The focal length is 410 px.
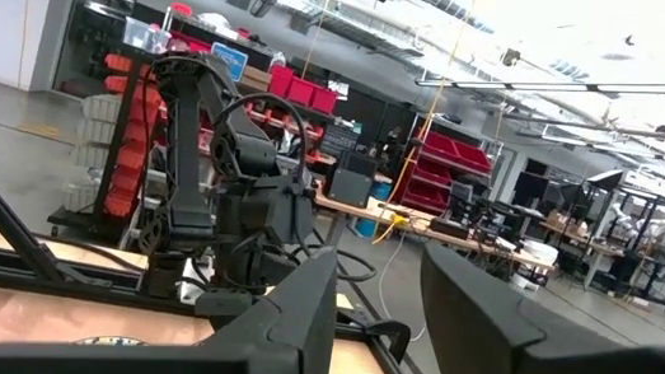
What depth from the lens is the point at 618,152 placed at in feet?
17.42

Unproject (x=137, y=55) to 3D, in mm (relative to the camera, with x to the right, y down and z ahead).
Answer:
(-1149, -776, 2433)

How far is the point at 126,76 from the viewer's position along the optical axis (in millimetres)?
2549

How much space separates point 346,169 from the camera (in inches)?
92.98

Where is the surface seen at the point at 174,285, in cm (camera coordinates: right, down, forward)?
(-23.6, 14.8, 61.4)

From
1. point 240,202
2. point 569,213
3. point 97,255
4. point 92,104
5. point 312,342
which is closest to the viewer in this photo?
point 312,342

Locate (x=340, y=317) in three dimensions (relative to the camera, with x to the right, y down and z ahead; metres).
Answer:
(0.014, 0.240, 0.754)

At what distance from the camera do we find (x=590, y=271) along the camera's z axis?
194.41 inches

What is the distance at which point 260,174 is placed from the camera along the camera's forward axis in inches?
19.95

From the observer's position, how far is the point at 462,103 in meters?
5.44

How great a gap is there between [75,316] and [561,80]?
5.75 metres

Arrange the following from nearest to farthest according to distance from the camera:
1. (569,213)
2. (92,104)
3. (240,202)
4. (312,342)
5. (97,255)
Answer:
(312,342) < (240,202) < (97,255) < (92,104) < (569,213)

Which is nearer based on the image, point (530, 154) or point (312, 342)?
point (312, 342)

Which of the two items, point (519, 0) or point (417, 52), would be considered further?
point (417, 52)

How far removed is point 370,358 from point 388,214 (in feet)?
5.96

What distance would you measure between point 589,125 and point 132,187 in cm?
537.5

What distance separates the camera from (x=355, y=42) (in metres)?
5.21

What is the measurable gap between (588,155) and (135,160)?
5445mm

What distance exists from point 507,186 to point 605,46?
1.87 metres

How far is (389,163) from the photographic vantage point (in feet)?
14.55

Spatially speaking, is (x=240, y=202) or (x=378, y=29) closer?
(x=240, y=202)

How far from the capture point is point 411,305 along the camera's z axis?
3.28m

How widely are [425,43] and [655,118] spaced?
3.11 metres
